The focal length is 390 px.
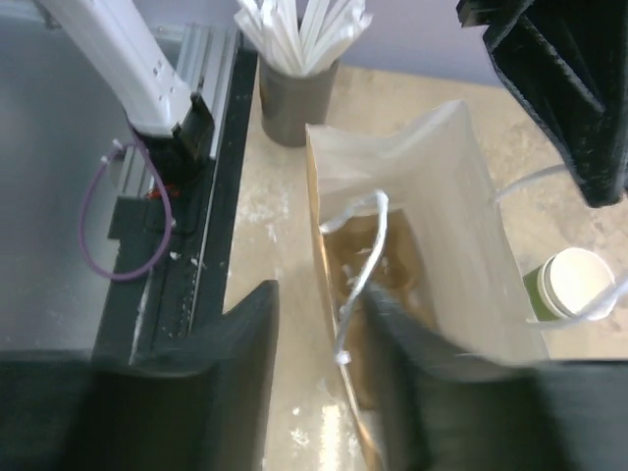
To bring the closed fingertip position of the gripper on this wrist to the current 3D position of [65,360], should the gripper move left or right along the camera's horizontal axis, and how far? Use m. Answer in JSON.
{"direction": "left", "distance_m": 0.021}

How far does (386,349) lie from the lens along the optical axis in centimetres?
8.4

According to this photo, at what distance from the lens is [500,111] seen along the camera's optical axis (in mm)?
713

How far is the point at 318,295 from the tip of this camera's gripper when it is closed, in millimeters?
404

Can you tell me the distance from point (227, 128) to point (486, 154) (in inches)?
17.55

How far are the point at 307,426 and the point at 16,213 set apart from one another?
1.610 ft

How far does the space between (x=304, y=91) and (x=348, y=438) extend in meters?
0.456

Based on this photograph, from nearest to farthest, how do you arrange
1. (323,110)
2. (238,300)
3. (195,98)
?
1. (195,98)
2. (238,300)
3. (323,110)

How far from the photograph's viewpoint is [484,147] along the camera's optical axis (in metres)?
0.679

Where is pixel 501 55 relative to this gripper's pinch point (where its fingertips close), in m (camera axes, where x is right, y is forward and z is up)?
(0.078, 0.014, 0.097)

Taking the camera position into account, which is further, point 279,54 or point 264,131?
point 264,131

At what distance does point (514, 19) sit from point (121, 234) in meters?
0.530

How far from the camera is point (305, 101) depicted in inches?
21.10

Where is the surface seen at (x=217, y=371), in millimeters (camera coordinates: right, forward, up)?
(-17, 64, -22)

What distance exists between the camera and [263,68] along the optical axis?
0.504 m

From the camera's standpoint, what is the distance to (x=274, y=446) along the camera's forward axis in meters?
0.475

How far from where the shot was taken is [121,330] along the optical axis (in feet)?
1.620

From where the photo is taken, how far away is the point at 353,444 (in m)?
0.488

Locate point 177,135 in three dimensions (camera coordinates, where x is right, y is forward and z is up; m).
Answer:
(-0.169, 0.450, 0.124)

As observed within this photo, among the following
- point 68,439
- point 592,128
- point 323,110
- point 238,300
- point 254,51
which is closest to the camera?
point 68,439

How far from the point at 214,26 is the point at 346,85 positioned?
0.258 m

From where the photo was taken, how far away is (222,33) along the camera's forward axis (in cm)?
68.5

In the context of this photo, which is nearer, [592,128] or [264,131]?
[592,128]

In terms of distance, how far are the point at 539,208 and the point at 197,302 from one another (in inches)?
22.37

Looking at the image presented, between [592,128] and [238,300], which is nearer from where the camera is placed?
[592,128]

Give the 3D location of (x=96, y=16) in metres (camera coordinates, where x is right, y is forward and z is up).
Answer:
(-0.189, 0.320, 0.189)

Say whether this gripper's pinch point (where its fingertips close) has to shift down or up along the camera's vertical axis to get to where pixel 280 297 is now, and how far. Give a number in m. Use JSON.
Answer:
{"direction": "down", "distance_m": 0.061}
